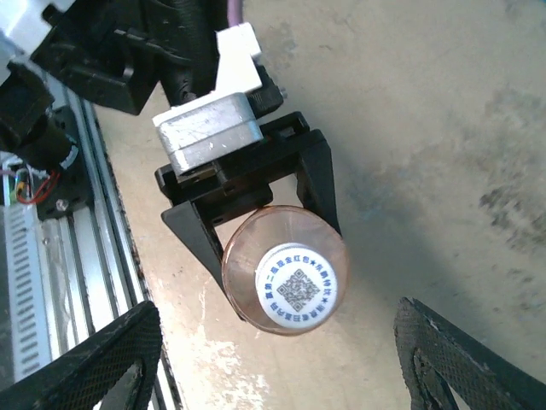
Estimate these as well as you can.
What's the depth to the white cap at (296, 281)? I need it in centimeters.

11.9 centimeters.

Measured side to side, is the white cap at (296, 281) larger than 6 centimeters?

No.

